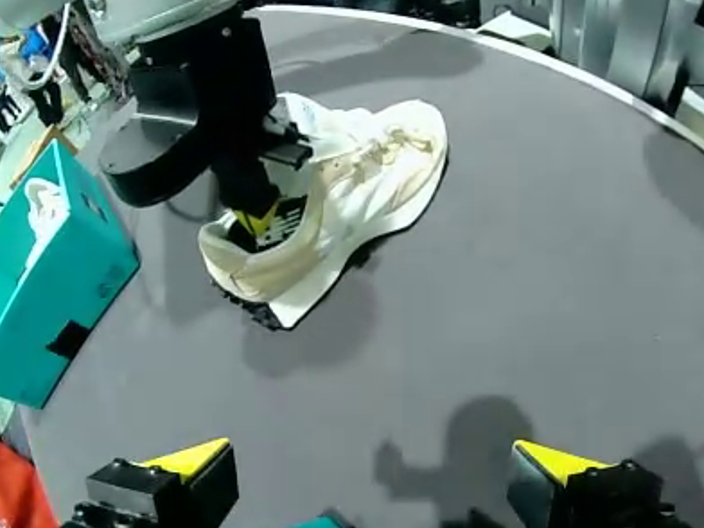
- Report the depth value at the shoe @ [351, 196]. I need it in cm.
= 32.4
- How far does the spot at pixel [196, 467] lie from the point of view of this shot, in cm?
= 7.7
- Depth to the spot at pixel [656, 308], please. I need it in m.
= 0.268
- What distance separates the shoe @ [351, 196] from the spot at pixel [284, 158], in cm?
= 10.9
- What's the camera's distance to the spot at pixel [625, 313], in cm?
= 27.6
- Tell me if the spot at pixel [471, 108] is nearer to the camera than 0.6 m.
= yep
